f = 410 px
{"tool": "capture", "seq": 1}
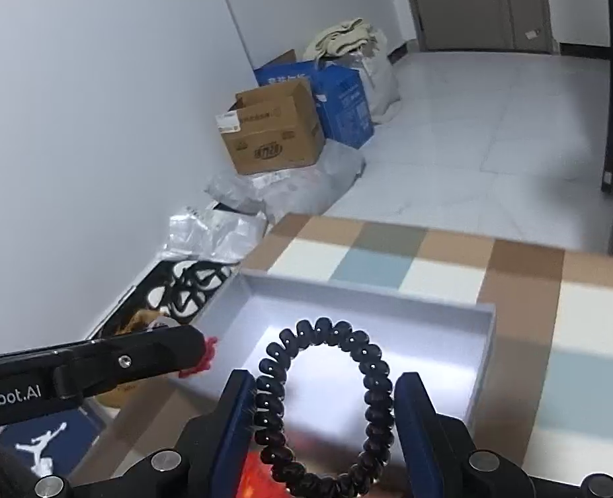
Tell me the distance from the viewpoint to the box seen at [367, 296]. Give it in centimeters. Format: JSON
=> {"estimate_cm": 24.6}
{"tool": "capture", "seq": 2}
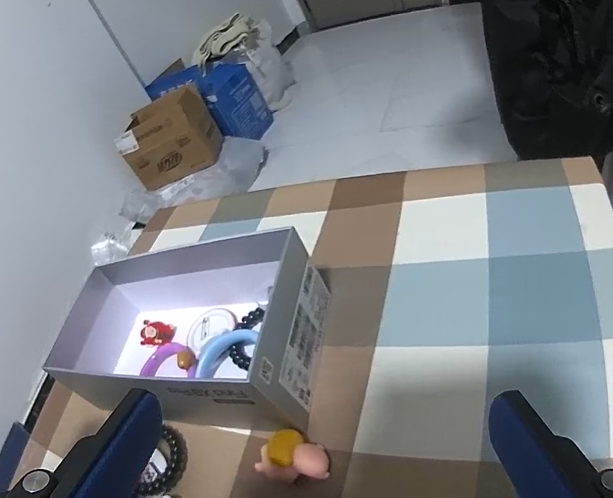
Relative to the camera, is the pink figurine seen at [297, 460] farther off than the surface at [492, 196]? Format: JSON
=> {"estimate": false}
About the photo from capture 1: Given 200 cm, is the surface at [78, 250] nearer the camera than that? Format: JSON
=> {"estimate": true}
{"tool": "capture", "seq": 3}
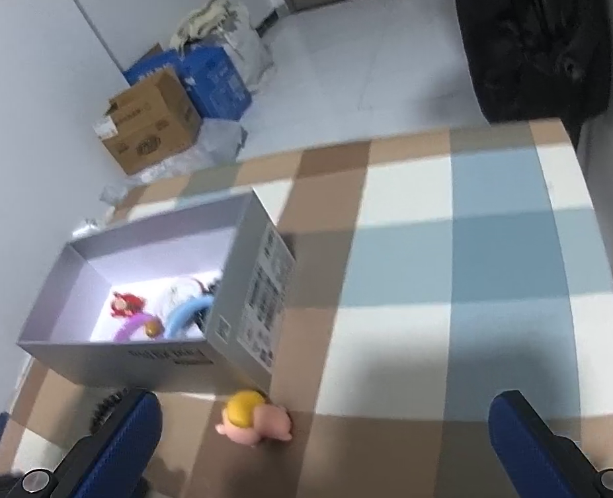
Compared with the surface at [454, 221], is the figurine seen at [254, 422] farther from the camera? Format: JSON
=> {"estimate": false}
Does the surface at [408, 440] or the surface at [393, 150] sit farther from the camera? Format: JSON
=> {"estimate": "surface at [393, 150]"}
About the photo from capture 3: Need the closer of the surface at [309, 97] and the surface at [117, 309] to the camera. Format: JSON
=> {"estimate": "surface at [117, 309]"}
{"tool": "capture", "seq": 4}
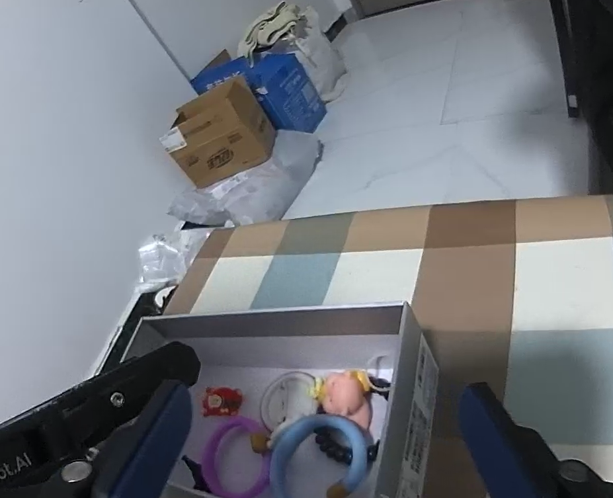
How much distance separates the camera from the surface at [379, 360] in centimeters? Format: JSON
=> {"estimate_cm": 20.1}
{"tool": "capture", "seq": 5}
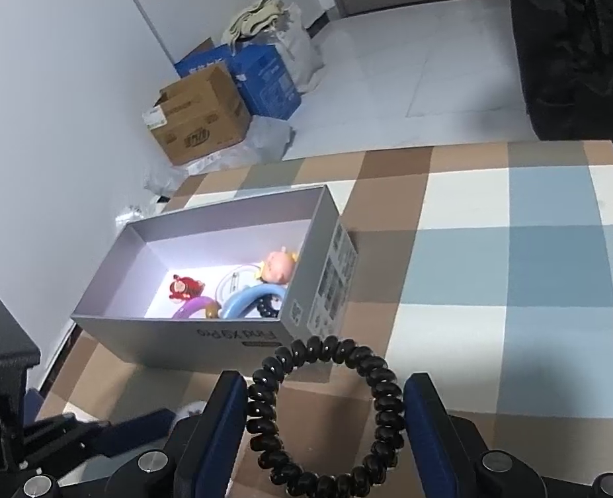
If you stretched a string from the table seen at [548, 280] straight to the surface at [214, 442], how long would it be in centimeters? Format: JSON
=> {"estimate_cm": 19.7}
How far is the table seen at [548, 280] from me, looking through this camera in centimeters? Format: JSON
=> {"estimate_cm": 20.0}
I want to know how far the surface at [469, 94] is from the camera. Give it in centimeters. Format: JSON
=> {"estimate_cm": 116.1}
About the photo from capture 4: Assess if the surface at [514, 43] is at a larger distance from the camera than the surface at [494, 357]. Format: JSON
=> {"estimate": true}
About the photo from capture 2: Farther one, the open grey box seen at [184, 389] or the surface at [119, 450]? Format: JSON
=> {"estimate": "open grey box seen at [184, 389]"}
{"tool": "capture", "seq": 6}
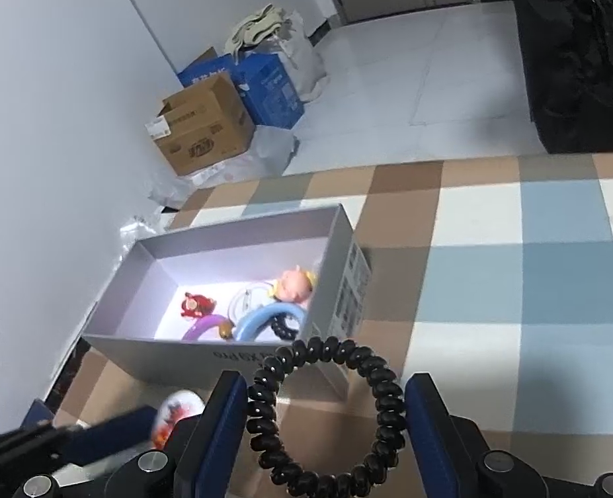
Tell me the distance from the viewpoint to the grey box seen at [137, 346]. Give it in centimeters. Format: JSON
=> {"estimate_cm": 23.1}
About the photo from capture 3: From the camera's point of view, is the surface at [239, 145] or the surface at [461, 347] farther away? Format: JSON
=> {"estimate": "surface at [239, 145]"}
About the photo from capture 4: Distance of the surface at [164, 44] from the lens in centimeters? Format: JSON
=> {"estimate_cm": 118.8}
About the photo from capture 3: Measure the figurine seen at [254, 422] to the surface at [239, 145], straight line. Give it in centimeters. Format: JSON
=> {"estimate_cm": 118.9}
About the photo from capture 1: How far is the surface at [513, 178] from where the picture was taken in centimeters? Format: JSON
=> {"estimate_cm": 107.6}
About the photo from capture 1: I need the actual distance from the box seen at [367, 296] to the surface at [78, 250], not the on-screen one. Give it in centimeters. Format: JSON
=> {"estimate_cm": 93.6}
